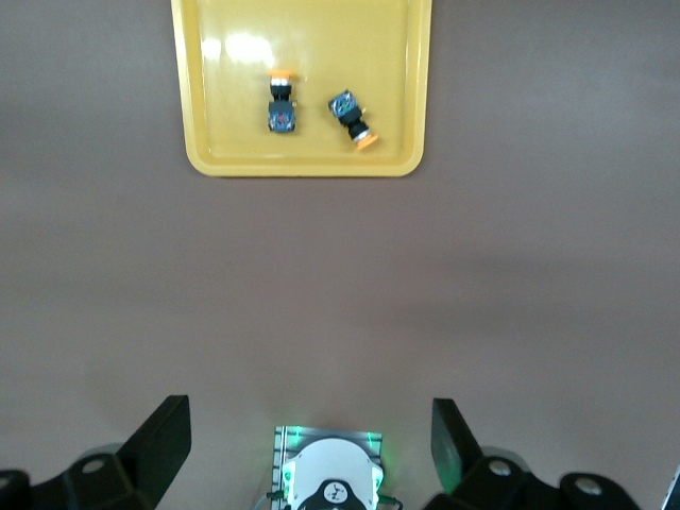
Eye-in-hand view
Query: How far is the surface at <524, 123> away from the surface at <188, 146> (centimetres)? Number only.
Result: 48
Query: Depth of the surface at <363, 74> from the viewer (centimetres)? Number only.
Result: 57
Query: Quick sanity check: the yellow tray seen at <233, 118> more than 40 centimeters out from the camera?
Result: yes
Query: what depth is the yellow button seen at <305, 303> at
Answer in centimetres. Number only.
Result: not found
